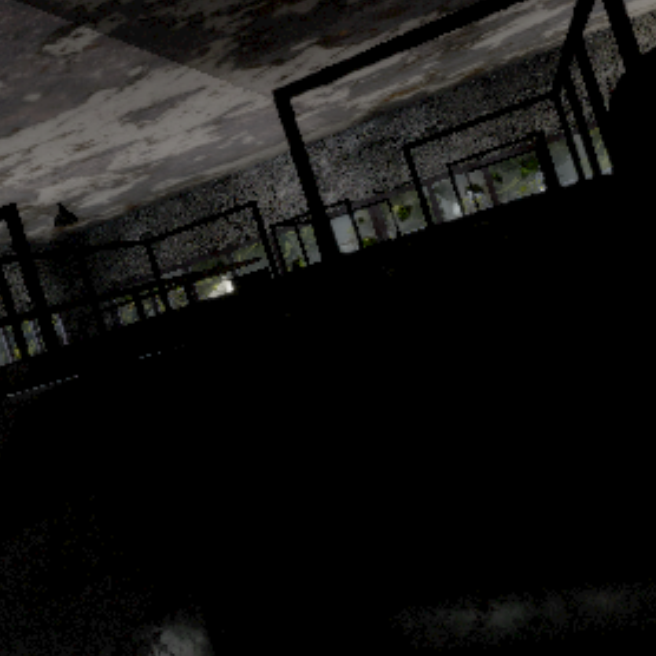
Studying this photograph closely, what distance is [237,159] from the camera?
17809mm

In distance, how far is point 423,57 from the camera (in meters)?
13.9

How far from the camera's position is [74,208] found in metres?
16.8

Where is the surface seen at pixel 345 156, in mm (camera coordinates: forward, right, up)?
(19153, 298, 4294)

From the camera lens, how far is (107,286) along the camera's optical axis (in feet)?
69.5

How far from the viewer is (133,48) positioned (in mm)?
8017

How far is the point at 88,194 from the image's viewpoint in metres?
15.6

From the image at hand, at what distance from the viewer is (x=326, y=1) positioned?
351 inches

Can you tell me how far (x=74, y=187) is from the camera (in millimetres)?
14375

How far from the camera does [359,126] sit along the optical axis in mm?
18958

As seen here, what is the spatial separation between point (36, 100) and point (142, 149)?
474 cm

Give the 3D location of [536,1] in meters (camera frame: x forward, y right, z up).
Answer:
(12.75, 3.17, 5.23)

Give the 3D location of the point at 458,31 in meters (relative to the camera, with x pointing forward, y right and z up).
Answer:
(12.92, 2.02, 4.89)
